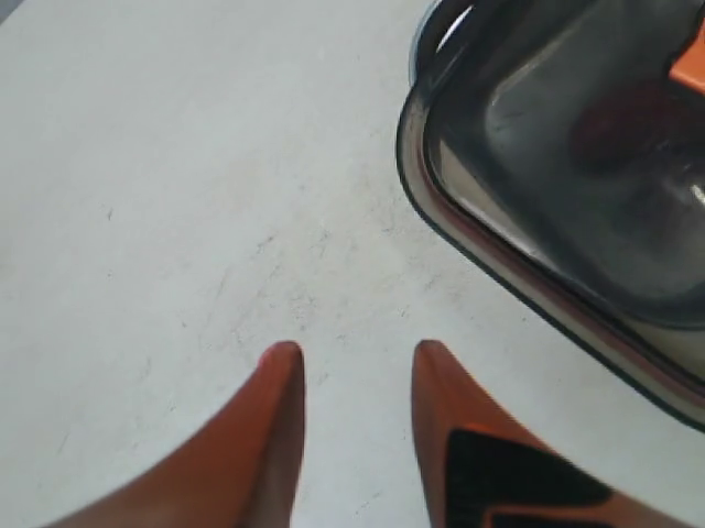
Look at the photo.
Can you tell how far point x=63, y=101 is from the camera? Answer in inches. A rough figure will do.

roughly 15 inches

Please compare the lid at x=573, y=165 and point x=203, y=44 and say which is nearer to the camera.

the lid at x=573, y=165

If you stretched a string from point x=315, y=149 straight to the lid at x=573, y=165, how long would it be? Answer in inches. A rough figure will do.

roughly 5 inches

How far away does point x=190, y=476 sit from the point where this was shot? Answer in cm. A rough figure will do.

roughly 7 centimetres

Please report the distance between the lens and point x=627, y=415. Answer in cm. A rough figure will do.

roughly 20 centimetres

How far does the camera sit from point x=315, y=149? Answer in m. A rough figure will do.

roughly 0.28 metres

